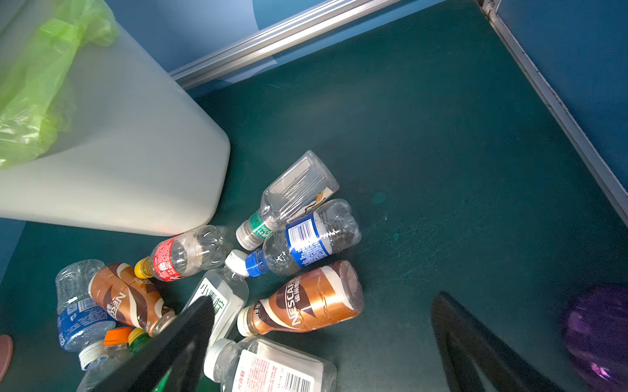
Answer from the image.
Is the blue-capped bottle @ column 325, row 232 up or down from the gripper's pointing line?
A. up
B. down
B
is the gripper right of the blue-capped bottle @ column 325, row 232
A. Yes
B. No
B
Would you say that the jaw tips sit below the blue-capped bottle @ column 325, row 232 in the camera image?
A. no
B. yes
B
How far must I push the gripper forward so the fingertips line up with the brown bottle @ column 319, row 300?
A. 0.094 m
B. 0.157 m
A
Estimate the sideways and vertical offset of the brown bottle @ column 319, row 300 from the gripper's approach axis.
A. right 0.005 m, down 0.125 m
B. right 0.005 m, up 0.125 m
A
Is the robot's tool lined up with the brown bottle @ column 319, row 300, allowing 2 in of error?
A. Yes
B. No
B
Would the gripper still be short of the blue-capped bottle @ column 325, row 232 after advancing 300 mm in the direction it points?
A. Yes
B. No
B
